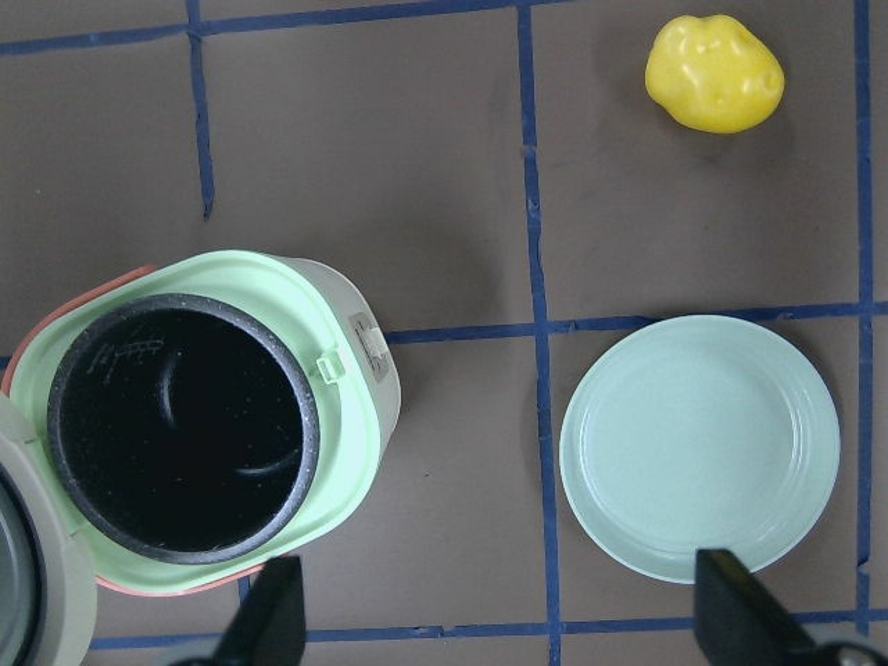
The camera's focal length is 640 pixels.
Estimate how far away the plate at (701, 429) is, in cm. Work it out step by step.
Actual span ≈ 20.2 cm
Opposite edges: (562, 473), (836, 420)
Apparent span = sqrt((836 - 562)^2 + (473 - 420)^2) = 279 px
Depth = focal length * actual span / apparent span = 640 * 20.2 / 279 = 46.3 cm
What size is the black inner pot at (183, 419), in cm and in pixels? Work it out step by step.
Actual span ≈ 13.9 cm
Opposite edges: (183, 294), (183, 562)
Apparent span = 562 - 294 = 268 px
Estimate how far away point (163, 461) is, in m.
0.407
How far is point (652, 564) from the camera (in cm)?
48.5
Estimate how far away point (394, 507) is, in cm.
50.6
